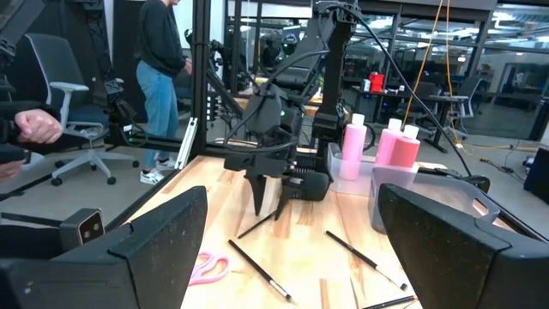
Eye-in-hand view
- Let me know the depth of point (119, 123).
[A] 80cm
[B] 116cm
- A
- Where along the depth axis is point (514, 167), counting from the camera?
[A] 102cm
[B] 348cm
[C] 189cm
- B
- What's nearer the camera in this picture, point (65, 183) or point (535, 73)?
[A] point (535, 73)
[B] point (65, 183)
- B
